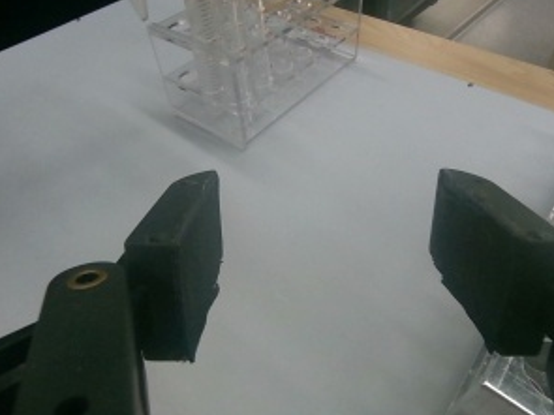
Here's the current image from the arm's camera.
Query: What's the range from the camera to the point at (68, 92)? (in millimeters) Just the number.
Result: 363
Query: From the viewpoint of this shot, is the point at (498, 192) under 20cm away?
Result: yes
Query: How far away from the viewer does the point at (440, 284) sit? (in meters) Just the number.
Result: 0.218
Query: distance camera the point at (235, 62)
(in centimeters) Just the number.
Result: 25.2
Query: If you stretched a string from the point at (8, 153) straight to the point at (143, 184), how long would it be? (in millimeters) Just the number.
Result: 118
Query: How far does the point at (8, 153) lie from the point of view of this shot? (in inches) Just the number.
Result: 12.4
